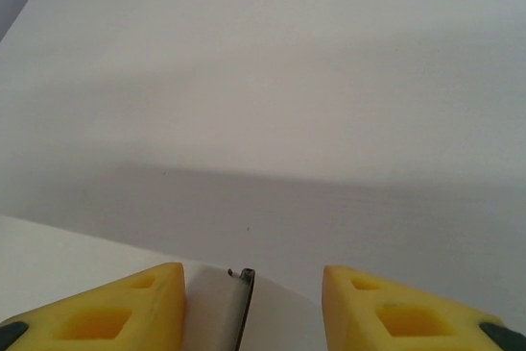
How much does the wrist need to advance for the fingertips to be even with the card at (33, 244), in centimeters?

3.1 cm.

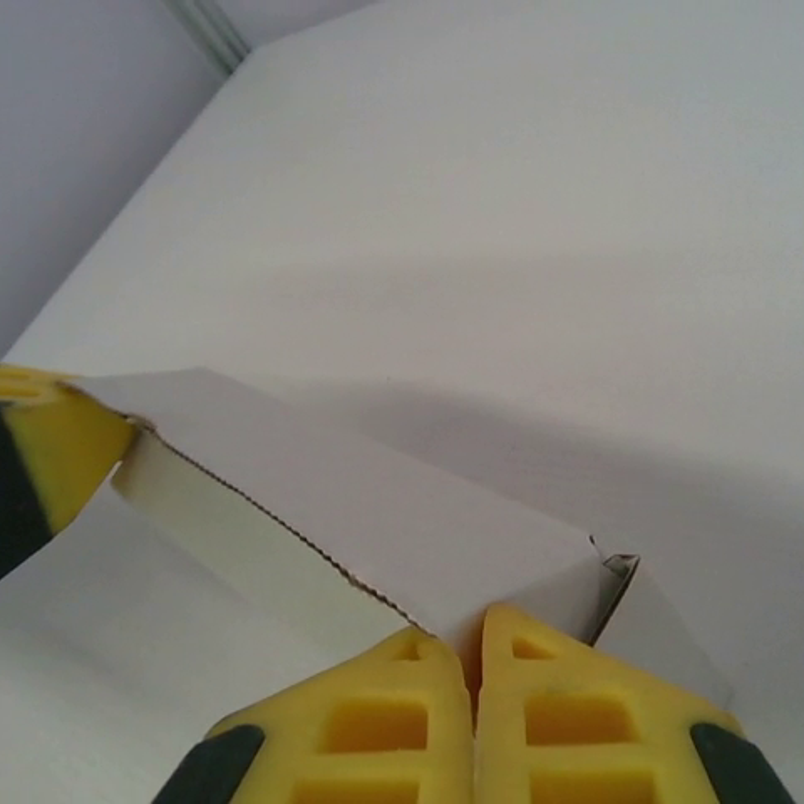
How much does the wrist need to advance for the fingertips to be even with the box at (352, 478), in centimeters?

4.9 cm.

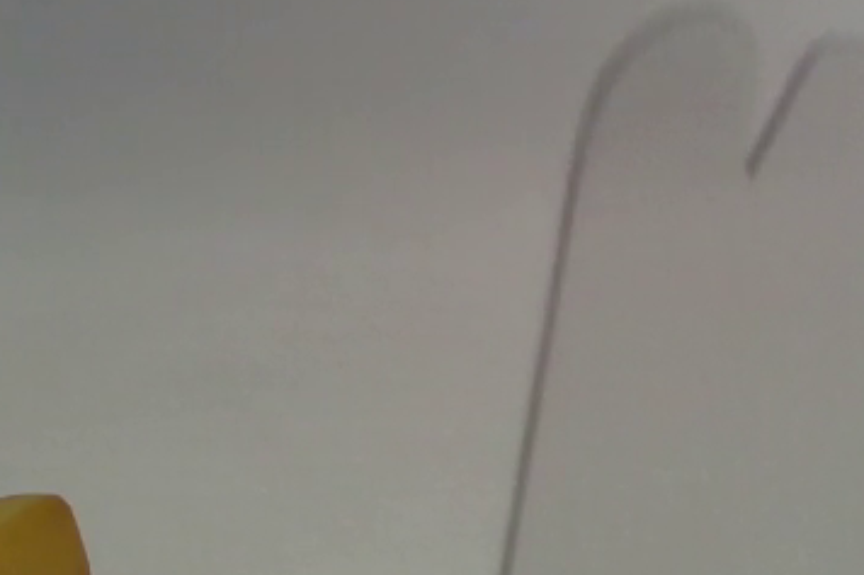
How much does the wrist need to advance for the fingertips to be even with the sheet at (833, 437), in centimeters?

11.2 cm.

